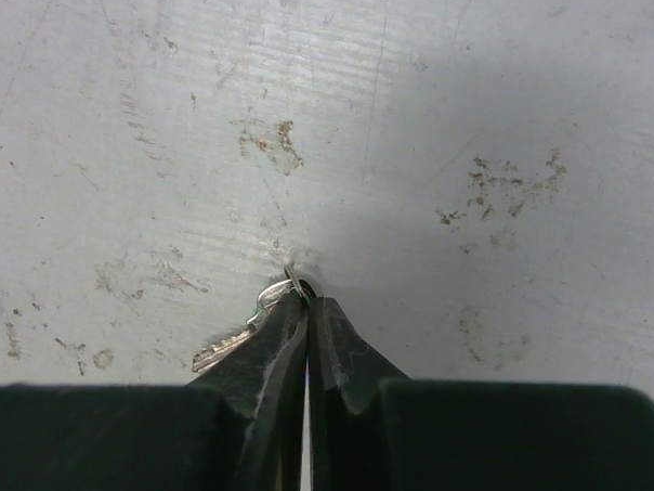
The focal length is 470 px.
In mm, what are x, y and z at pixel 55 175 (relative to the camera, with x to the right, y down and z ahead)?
(-93, -24, 158)

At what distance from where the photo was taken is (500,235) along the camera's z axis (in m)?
0.14

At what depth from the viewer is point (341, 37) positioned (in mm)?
134

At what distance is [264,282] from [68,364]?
88 mm

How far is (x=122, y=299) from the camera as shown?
0.17 m

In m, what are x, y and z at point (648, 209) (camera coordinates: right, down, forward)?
(0.092, -0.010, 0.136)

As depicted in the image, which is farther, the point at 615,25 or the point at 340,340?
the point at 615,25

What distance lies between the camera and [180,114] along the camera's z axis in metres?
0.15

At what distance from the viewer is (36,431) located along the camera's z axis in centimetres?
3.1

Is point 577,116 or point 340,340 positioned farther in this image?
point 577,116

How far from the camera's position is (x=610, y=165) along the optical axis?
13.4 cm

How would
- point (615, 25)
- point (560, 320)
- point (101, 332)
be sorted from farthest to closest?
point (101, 332) → point (560, 320) → point (615, 25)

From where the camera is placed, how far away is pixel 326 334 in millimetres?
104

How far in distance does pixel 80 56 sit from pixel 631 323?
0.19 m

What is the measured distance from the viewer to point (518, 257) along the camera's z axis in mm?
145

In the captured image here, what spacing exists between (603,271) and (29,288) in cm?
19.6

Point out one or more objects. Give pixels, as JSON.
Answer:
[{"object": "keys", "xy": [222, 351]}]

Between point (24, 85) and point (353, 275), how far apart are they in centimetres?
12.5
